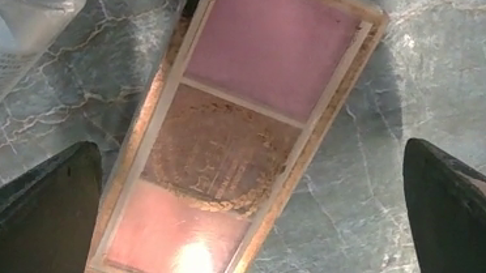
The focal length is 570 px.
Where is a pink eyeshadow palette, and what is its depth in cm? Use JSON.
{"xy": [277, 35], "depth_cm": 13.7}
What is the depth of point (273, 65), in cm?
14.1
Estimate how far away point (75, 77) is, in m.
0.15
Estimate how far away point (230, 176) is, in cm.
15.7
